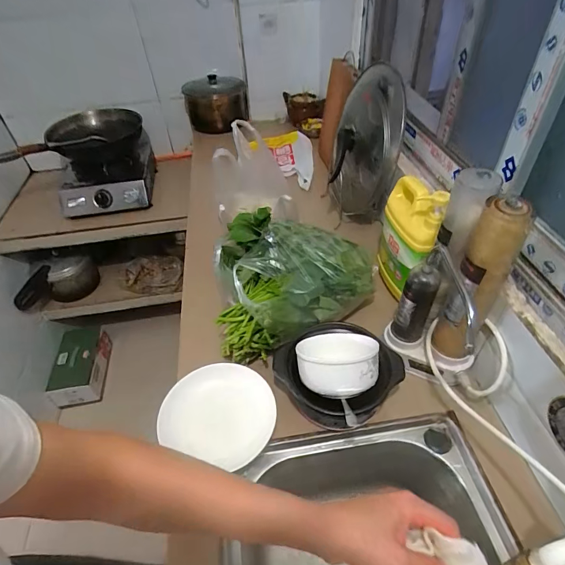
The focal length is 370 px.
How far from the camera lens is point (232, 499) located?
1.099 feet

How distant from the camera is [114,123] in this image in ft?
4.506

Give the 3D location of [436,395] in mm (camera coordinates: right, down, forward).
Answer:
(257, 187, 621)

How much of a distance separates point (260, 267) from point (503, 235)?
36.7 cm

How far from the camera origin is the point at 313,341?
0.612m

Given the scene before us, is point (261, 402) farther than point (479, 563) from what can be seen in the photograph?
Yes

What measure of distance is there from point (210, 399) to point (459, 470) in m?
0.396

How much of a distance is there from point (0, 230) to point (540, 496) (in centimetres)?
153.2

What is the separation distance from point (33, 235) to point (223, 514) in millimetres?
1253

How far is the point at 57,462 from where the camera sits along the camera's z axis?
1.009ft

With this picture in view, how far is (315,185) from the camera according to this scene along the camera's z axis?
108.8 cm

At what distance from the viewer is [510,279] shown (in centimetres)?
52.9

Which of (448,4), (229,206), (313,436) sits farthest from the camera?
(448,4)

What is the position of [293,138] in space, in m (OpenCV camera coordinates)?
(0.034, -0.455, 1.177)

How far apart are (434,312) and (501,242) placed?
0.692 feet

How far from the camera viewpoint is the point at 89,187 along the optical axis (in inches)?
49.25

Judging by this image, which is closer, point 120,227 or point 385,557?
point 385,557

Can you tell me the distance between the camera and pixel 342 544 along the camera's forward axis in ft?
1.043

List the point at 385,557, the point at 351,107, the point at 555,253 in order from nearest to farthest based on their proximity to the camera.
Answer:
the point at 385,557 → the point at 555,253 → the point at 351,107

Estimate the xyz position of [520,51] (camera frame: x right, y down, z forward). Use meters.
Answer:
(0.386, -0.375, 0.604)

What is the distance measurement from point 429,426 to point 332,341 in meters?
0.205

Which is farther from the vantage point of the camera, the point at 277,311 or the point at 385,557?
the point at 277,311

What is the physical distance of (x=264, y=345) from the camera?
0.611 meters
